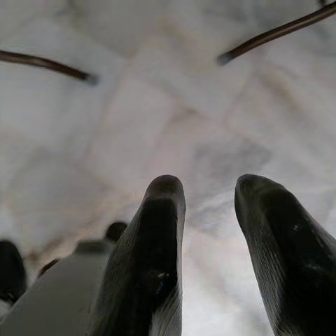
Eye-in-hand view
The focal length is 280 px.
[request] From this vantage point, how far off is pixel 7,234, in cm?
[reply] About 64.6 cm.
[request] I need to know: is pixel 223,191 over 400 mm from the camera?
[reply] Yes.
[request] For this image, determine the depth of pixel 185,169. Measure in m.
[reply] About 0.677 m.
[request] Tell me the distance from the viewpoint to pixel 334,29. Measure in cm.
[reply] About 79.8 cm.
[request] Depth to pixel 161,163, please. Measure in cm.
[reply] About 67.8 cm.
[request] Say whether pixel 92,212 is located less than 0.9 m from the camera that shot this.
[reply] Yes.
